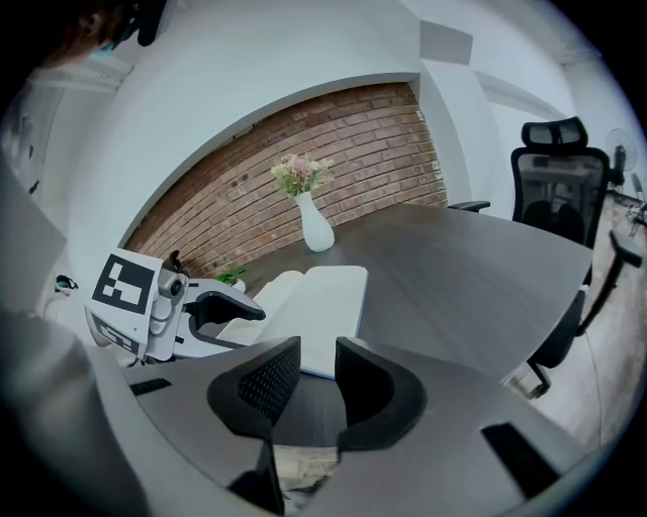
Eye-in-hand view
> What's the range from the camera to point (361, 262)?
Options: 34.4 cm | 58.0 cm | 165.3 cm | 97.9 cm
34.4 cm
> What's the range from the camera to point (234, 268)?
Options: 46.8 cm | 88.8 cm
88.8 cm
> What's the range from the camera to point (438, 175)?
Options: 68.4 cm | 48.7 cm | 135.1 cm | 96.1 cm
68.4 cm
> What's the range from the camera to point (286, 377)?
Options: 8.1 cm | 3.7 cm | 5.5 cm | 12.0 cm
8.1 cm
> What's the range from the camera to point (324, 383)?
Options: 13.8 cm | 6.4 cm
13.8 cm
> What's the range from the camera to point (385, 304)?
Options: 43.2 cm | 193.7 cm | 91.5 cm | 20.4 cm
20.4 cm
